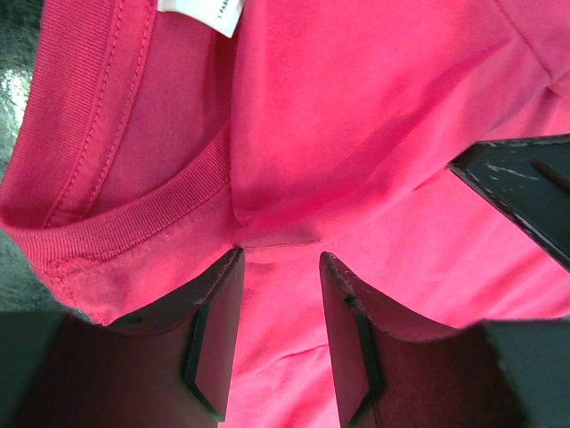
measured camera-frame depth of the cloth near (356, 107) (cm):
15.4
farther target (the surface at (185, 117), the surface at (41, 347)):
surface at (185, 117)
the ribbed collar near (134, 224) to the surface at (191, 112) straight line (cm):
4.7
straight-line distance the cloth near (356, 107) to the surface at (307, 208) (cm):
5.0
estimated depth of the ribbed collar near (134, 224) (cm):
13.1
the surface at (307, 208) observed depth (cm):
15.5
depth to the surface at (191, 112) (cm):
12.6
